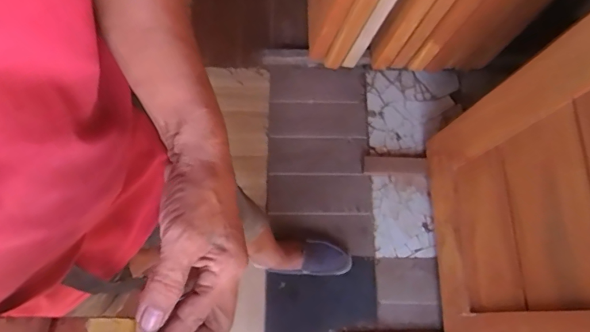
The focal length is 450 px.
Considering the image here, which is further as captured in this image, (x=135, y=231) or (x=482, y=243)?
(x=482, y=243)

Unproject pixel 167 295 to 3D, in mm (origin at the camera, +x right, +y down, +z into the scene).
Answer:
(-84, 86, 295)

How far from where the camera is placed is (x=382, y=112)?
56.75 inches

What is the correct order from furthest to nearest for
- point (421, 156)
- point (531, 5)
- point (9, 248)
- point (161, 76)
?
point (421, 156)
point (531, 5)
point (161, 76)
point (9, 248)

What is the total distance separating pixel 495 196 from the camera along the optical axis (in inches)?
41.08

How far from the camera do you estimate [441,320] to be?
1175 mm

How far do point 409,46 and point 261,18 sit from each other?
0.531m

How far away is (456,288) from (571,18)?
77.7 cm

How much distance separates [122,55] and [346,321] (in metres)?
1.020

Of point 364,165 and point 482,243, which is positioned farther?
point 364,165

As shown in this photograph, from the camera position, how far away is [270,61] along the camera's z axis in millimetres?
1483

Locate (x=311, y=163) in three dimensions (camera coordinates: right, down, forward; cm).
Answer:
(5.2, -0.8, 137.7)

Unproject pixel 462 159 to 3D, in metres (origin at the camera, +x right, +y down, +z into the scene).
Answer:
(0.447, -0.018, 1.188)

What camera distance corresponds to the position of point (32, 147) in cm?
26.9

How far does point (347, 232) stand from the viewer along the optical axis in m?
1.288

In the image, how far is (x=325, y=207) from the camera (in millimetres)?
1319

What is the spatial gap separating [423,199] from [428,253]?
15.8 centimetres

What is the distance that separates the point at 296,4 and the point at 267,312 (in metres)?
0.994

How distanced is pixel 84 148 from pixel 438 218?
1.111 meters

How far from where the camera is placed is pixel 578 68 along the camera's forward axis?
2.707 feet

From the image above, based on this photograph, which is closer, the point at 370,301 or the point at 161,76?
the point at 161,76

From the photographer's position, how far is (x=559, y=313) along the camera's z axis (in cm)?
80.3

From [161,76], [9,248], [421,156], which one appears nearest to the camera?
[9,248]
